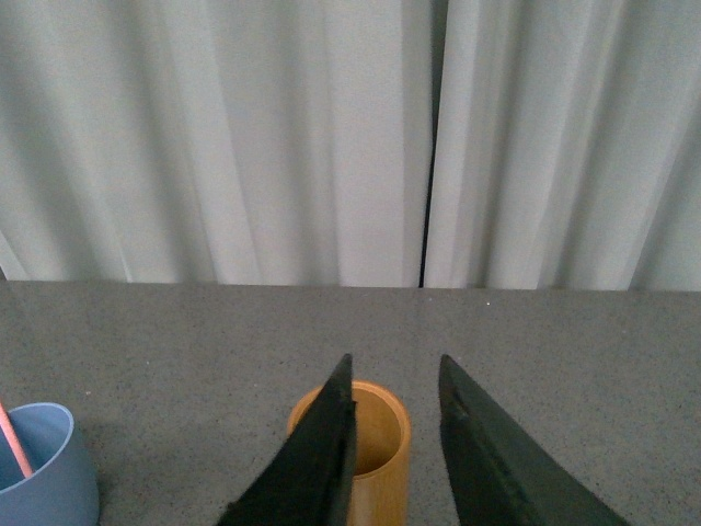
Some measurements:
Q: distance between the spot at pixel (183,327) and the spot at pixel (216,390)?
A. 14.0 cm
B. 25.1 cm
A

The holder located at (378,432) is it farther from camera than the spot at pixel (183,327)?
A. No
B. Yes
A

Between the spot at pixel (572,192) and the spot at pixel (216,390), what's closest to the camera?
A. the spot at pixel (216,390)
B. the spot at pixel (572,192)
A

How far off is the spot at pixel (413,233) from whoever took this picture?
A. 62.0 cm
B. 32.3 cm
A

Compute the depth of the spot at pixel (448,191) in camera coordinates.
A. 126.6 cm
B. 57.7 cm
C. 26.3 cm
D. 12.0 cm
B

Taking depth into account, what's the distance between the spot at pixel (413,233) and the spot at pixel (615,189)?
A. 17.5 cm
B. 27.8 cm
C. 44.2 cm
B

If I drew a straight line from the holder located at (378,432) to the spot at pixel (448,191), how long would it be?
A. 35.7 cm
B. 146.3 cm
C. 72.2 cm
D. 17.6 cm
A

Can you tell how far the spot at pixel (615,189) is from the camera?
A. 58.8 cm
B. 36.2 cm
A

